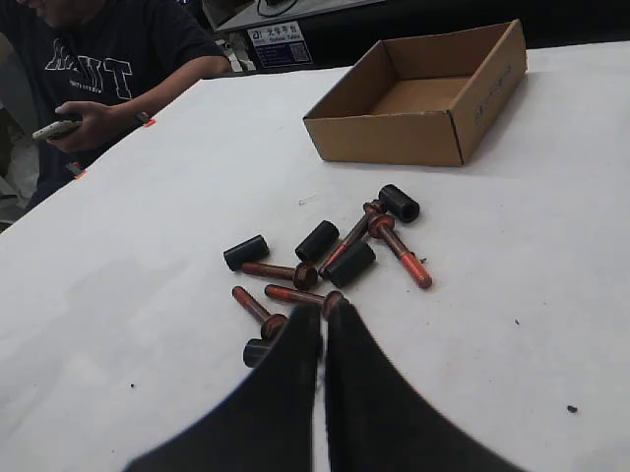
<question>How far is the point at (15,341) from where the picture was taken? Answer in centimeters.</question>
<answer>46.9</answer>
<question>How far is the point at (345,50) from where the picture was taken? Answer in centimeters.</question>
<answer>74.1</answer>
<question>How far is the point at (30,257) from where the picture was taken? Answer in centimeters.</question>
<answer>61.1</answer>
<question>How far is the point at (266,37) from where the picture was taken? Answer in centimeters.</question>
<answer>78.1</answer>
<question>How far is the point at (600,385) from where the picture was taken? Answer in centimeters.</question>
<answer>22.7</answer>
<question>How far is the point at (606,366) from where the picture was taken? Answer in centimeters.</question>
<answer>23.3</answer>
